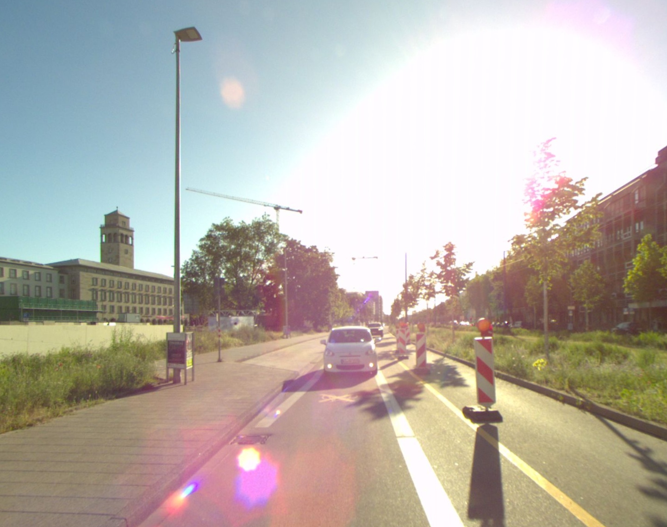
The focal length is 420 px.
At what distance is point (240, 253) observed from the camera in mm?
77722

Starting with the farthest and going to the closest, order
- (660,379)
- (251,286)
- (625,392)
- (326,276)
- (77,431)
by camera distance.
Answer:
(251,286) > (326,276) > (660,379) > (625,392) > (77,431)

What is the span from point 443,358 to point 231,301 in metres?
66.2

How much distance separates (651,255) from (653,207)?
19039 mm

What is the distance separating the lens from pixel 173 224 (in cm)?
1070

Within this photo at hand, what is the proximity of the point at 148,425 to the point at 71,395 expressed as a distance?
9.40 feet

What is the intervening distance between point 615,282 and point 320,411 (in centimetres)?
7064

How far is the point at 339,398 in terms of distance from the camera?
30.3 ft

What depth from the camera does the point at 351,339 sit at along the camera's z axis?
15.0 meters

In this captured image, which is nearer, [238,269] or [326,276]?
[326,276]

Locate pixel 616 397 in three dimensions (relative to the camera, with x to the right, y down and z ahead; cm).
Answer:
(523, 246, 734)

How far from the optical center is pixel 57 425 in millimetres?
6508

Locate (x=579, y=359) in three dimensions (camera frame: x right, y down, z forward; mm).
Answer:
(7298, 2823, 11967)

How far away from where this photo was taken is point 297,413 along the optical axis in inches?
311

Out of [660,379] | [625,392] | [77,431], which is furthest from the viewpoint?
[660,379]

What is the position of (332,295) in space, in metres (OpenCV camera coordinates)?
(-0.07, 5.60, 70.42)

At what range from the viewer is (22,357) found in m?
10.5

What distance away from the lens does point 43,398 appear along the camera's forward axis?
6880 mm

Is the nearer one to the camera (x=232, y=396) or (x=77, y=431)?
(x=77, y=431)

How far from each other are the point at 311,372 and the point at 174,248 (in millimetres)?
6551

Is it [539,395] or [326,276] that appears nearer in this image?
[539,395]

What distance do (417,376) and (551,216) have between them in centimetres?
572

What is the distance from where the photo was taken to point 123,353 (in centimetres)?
1358
